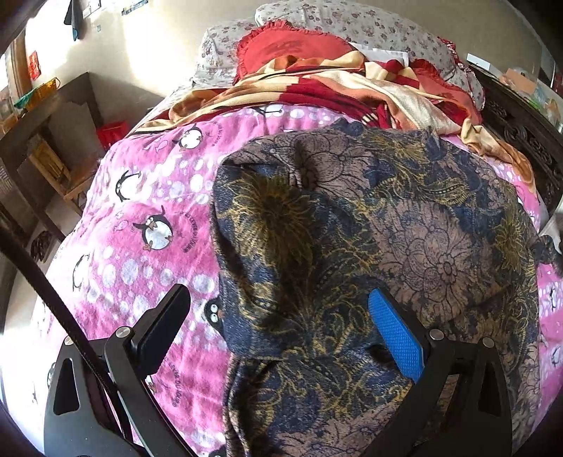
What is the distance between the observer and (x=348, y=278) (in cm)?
17.4

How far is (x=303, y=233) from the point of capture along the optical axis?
184 mm

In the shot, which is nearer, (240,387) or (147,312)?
(147,312)

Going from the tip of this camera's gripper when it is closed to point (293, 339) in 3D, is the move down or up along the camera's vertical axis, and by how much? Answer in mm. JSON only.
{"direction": "down", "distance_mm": 44}

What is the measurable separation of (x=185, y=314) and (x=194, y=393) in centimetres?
9.2

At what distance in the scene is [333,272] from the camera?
17.6 cm

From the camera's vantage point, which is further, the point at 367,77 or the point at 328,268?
the point at 367,77

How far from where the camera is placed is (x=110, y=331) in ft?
0.444

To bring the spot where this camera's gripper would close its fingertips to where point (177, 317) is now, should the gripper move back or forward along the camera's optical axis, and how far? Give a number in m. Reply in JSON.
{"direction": "back", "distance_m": 0.041}

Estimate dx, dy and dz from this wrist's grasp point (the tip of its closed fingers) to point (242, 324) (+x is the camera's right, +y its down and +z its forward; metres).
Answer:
(-0.025, 0.030, 0.009)

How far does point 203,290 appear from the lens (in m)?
0.174

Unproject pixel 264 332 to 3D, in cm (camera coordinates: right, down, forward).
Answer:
(-1.0, 7.0, 13.7)

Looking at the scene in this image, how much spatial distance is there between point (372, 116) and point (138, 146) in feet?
1.141

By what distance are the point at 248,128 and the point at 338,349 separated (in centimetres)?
25.6

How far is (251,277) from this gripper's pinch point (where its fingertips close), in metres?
0.036

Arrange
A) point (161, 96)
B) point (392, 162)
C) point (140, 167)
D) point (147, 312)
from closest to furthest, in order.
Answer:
point (147, 312) < point (392, 162) < point (140, 167) < point (161, 96)

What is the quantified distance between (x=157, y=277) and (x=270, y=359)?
119mm

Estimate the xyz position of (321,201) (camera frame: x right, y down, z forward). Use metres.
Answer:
(0.040, -0.027, 0.201)

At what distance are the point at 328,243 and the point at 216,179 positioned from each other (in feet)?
0.365

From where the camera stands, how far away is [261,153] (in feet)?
0.659

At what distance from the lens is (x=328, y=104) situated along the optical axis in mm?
274

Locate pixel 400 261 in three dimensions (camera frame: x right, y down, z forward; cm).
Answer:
(11.5, 3.0, 18.2)

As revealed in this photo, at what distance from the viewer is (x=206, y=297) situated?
172mm

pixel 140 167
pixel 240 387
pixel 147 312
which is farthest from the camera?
pixel 140 167

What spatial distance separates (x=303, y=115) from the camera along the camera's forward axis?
264 millimetres

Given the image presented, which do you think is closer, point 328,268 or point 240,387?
point 240,387

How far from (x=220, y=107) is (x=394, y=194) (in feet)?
0.828
